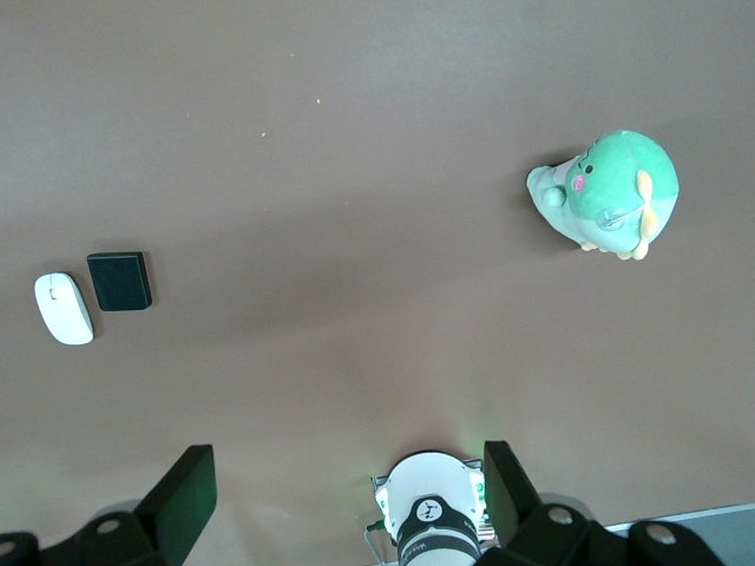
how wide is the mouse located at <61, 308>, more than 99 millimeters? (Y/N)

N

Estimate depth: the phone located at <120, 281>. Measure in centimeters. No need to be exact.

64 centimeters

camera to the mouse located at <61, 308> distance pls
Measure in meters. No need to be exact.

0.65 meters

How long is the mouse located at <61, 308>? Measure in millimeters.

113 millimeters

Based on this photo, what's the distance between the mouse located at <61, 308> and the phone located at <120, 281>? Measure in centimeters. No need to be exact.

10 centimeters

